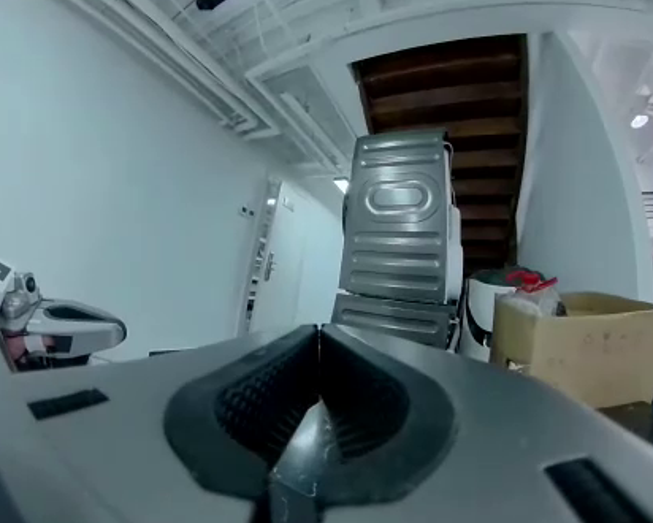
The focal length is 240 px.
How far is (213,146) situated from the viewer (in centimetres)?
191.4

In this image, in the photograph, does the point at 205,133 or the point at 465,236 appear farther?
the point at 465,236

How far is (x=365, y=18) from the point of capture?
91.7 cm

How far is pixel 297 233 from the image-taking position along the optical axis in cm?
311.6

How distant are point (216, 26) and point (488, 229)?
304.0 cm

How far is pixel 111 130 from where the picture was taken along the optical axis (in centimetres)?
115.7

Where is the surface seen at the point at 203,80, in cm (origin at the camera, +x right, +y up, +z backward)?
(-98.4, 137.4, -140.1)

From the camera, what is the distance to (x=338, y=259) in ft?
13.940

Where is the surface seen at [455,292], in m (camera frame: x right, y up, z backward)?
(0.541, -0.146, -0.960)

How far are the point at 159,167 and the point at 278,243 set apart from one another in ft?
4.991

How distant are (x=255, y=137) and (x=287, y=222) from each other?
3.620 ft

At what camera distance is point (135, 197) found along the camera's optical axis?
4.710ft

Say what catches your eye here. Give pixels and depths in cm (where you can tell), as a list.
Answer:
- box (587, 344)
- cabinet (400, 232): 103.8 cm

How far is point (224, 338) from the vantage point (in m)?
2.358

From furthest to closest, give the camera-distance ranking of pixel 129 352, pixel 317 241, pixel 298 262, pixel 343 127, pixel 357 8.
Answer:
pixel 317 241, pixel 298 262, pixel 343 127, pixel 129 352, pixel 357 8

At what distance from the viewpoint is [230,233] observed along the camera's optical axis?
227.8 cm

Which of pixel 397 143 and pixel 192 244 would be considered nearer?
pixel 397 143

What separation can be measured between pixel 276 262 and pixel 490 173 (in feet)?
7.894
